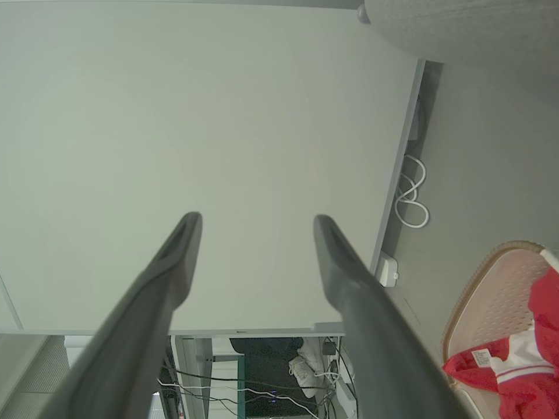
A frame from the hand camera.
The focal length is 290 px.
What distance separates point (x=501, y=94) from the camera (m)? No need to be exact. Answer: 0.56m
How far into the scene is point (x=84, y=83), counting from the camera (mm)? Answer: 612mm
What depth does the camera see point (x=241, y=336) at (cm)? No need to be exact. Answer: 103cm
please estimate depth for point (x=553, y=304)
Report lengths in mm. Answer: 366mm
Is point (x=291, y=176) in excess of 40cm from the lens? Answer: yep
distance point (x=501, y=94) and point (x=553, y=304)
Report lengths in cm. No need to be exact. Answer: 40cm
